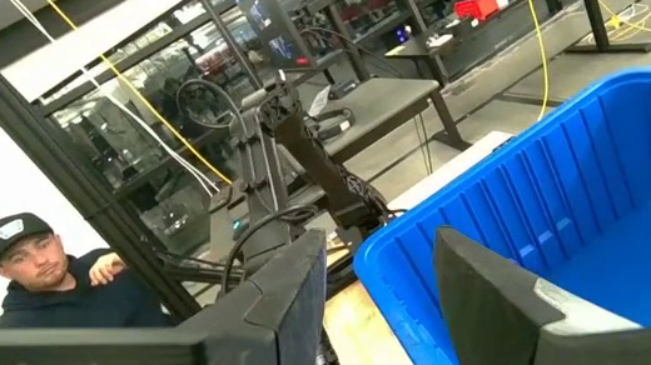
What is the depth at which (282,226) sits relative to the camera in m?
0.471

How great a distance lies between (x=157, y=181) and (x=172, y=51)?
3.621ft

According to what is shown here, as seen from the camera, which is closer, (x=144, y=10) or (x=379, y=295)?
(x=379, y=295)

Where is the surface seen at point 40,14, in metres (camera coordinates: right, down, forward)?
(-2.096, -1.243, 3.060)

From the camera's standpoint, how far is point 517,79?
334.9cm

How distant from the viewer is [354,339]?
0.666 meters

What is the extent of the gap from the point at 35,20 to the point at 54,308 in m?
2.443

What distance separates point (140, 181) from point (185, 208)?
42.4 centimetres

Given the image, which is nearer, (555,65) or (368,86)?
(368,86)

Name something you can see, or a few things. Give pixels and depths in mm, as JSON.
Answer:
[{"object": "person", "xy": [25, 276], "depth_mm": 1447}]

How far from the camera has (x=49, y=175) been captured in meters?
0.627

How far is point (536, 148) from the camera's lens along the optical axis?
50.1 cm

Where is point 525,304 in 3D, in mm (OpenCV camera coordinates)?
(32, 19, 63)

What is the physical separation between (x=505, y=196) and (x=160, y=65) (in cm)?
347.9

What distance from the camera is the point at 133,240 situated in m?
0.680

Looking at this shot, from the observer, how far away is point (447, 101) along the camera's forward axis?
3.717 metres

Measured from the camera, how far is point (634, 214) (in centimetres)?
55.7

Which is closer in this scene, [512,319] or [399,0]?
[512,319]
